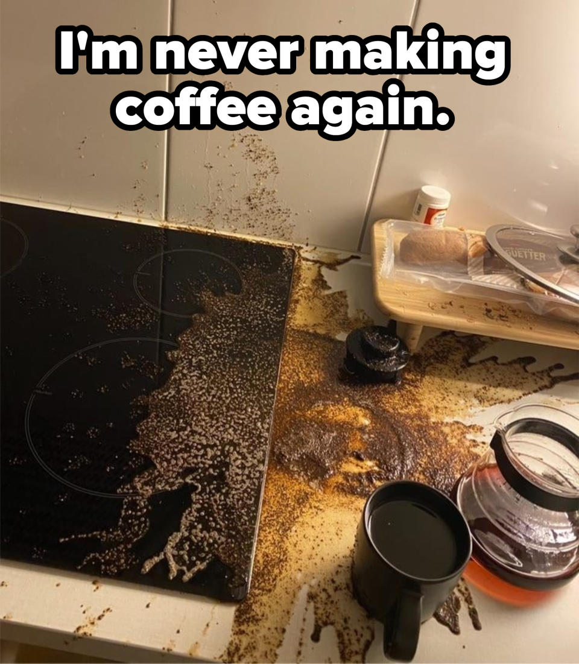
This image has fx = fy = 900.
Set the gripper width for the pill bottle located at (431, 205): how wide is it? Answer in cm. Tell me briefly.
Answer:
Something like 4.2 cm.
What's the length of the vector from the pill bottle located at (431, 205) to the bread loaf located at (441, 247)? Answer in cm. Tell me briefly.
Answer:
About 9.4 cm.
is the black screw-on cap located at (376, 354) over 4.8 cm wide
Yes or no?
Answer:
Yes
